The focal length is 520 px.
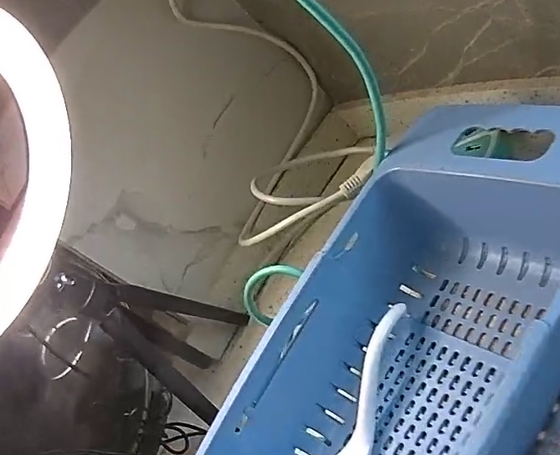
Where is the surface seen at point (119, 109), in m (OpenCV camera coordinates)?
(-0.154, -0.116, 0.467)

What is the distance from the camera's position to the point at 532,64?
36.3 centimetres

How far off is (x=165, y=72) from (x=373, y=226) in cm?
26.9

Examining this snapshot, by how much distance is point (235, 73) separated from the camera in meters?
0.523

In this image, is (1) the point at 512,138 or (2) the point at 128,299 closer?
(1) the point at 512,138

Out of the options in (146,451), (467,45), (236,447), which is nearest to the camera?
(236,447)

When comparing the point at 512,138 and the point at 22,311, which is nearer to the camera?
the point at 512,138

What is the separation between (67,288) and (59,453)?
33.1 centimetres

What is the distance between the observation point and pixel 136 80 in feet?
1.549

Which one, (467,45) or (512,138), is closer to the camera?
(512,138)

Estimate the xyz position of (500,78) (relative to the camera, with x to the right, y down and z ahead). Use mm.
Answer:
(175, -135, 398)

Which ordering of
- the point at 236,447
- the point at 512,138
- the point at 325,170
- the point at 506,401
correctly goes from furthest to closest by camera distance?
the point at 325,170 → the point at 236,447 → the point at 512,138 → the point at 506,401

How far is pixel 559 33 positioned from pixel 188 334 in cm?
42.4

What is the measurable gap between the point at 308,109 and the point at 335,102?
0.037 m

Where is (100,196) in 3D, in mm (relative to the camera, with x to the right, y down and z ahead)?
(-168, -35, 464)

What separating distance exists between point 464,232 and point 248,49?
0.310m

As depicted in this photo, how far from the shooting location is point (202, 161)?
0.517 m

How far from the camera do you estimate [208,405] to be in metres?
0.412

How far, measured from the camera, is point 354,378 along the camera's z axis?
35.3 centimetres

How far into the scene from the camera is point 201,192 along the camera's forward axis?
0.517 metres

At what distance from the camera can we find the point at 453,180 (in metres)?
0.309

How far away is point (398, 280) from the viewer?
37.0 centimetres

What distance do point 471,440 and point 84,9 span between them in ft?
1.549
